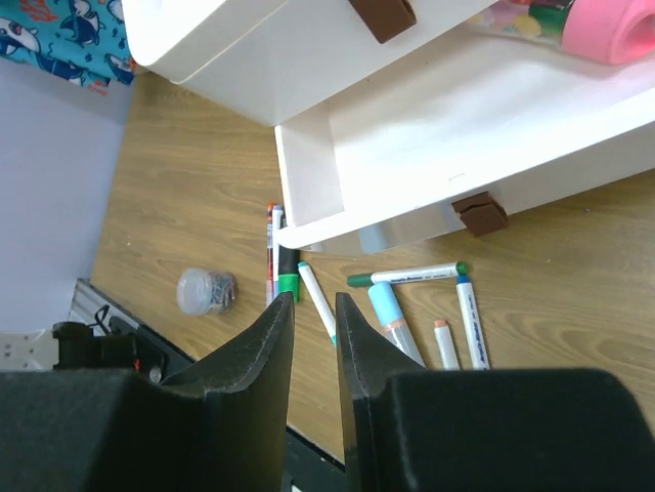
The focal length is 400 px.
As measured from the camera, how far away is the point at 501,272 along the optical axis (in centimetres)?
33.1

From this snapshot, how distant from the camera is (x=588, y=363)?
0.941 feet

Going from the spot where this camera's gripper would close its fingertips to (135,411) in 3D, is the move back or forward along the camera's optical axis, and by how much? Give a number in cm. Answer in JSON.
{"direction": "back", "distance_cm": 11.0}

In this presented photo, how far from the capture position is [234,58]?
0.222 metres

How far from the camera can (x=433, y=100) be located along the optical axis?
11.51 inches

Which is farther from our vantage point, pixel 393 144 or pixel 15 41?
pixel 15 41

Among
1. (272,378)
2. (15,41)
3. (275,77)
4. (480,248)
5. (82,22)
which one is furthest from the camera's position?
(82,22)

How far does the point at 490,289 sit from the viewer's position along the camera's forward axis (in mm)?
335

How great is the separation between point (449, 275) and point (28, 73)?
813 millimetres

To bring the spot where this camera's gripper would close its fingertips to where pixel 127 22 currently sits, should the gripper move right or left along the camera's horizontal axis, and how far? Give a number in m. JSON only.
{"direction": "left", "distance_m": 0.114}

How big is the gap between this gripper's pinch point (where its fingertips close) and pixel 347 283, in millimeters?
268

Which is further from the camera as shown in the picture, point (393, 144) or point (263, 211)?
point (263, 211)

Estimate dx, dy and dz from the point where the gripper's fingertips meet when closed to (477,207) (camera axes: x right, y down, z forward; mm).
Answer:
(86, -42, 69)

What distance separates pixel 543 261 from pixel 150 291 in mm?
592

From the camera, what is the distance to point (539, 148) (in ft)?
0.606

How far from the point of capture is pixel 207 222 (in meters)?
0.593

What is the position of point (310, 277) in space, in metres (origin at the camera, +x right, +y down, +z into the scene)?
(-0.022, 0.032, 0.447)

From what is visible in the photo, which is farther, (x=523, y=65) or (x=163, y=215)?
(x=163, y=215)

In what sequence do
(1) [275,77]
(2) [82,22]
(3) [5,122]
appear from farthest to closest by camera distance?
(3) [5,122] → (2) [82,22] → (1) [275,77]

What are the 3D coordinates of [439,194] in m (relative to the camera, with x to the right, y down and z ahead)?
(0.058, -0.029, 0.213)

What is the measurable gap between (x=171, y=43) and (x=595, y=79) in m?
0.238

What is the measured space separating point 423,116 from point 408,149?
0.026 m

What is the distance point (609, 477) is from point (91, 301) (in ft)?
3.031

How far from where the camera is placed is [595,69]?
0.231 meters

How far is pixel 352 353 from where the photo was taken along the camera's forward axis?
90 mm

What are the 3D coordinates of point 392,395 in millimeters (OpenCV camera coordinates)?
(6, 15, 41)

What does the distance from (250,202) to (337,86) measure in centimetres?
30.7
